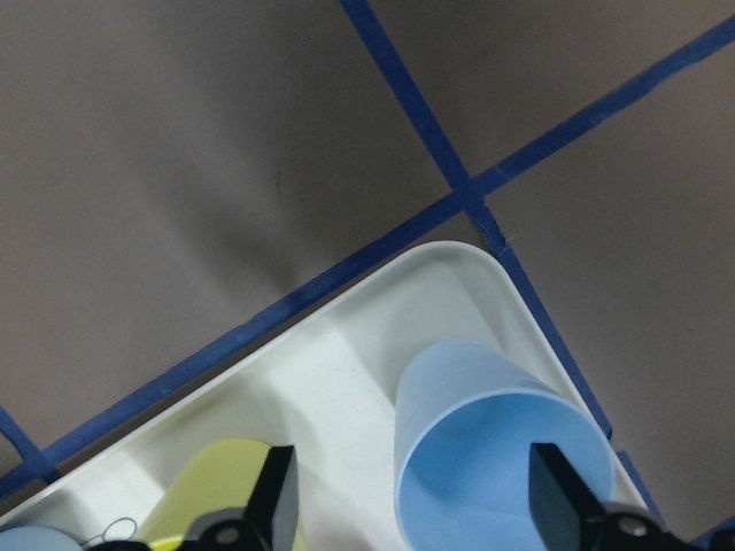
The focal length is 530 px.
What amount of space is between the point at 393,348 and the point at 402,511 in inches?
3.31

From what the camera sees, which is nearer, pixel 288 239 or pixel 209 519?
pixel 209 519

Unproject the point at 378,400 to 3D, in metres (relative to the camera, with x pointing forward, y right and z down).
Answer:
(0.257, 0.004, 0.059)

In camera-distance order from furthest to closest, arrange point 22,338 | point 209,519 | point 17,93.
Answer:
point 22,338, point 17,93, point 209,519

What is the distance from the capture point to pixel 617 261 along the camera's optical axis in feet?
0.841

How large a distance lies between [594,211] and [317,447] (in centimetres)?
17.4

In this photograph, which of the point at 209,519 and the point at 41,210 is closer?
the point at 209,519

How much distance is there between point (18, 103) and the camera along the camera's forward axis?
0.721 feet

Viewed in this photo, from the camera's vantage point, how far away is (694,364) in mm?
271

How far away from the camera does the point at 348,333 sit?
0.248 meters

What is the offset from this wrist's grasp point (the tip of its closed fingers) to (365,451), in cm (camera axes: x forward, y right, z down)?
(10.2, -1.5, 2.8)

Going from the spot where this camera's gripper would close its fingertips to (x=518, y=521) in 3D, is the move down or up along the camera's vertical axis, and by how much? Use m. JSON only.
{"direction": "down", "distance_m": 0.040}

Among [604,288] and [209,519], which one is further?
[604,288]

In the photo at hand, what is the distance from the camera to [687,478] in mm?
285

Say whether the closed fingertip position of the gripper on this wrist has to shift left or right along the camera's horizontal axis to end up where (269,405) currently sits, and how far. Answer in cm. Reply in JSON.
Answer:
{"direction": "left", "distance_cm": 6.1}

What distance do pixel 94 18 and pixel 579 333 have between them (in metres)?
0.257

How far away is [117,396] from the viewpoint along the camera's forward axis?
24.8cm

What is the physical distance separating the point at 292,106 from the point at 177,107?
4.8 centimetres

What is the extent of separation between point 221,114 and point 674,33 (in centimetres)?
20.3

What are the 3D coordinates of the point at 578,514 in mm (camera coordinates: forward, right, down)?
(116, 45, 52)

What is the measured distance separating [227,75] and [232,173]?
4.1 centimetres

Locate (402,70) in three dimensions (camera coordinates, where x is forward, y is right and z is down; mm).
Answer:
(230, 14, -90)

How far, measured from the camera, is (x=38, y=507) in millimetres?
251

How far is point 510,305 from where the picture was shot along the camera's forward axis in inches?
9.81

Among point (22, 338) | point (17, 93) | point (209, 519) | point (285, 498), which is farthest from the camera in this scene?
point (22, 338)

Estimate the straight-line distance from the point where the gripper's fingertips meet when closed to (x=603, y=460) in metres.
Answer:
0.070

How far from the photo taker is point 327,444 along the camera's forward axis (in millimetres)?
260
